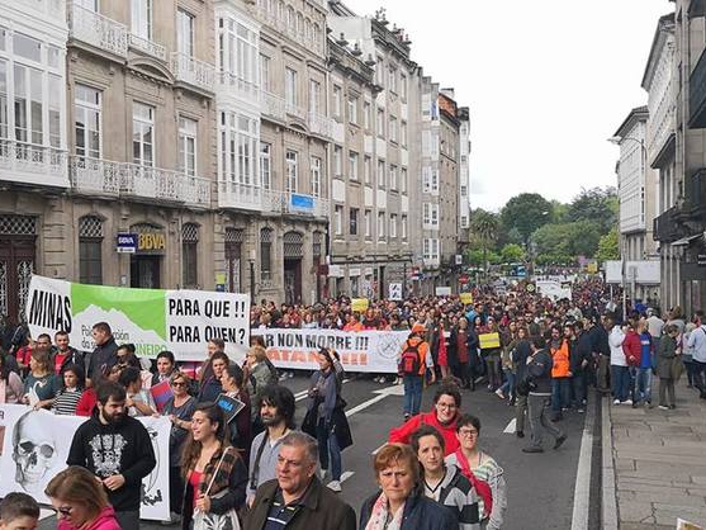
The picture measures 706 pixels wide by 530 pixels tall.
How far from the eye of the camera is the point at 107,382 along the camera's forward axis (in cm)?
629

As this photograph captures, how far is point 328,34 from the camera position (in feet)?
159

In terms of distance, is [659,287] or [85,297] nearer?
[85,297]

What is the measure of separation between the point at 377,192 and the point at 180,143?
2425 cm

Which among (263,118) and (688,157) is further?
(263,118)

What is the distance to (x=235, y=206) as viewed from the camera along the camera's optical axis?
3371 centimetres

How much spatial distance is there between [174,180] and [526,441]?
1912 cm

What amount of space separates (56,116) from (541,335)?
14.4 m

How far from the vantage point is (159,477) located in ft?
30.2

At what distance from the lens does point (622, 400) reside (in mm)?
17691

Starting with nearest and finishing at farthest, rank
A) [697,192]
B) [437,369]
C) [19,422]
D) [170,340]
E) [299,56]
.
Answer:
[19,422], [170,340], [437,369], [697,192], [299,56]

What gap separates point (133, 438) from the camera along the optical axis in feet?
20.5

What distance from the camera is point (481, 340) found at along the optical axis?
63.4 feet

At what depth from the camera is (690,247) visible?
29.4m

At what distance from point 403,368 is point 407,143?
48.9 metres

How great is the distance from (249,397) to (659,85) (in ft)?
149

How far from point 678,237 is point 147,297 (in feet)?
77.4

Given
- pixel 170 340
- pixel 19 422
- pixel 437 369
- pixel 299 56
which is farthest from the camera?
pixel 299 56

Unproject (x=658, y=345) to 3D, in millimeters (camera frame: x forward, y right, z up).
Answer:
(17483, 6185, -1630)

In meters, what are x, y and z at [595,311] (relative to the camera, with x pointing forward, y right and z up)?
(32.28, 9.06, -1.73)

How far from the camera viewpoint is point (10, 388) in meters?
9.90

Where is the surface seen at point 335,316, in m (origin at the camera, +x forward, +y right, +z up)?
(23.18, -0.48, -1.39)

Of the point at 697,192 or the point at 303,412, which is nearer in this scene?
the point at 303,412
